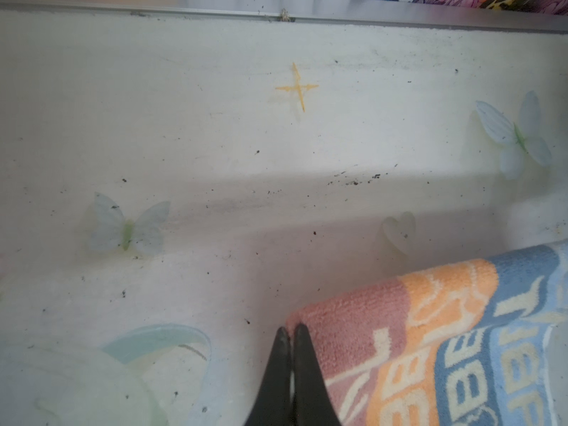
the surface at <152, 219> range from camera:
14.9 cm
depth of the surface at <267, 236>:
16.6 cm
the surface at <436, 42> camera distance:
22.5 cm
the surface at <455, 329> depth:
14.0 cm
